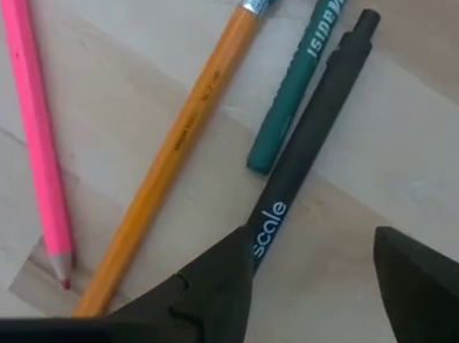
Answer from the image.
What forward distance along the tool axis separates the fingertips from the black pen @ (307, 139)?
A. 16 millimetres B. 33 millimetres C. 72 millimetres
A
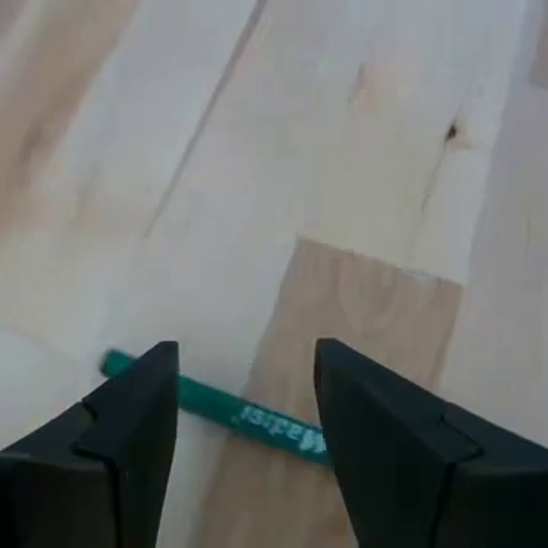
What forward distance along the tool axis separates the fingertips from the green pen @ (216, 410)? A rough figure will do.
9 millimetres.
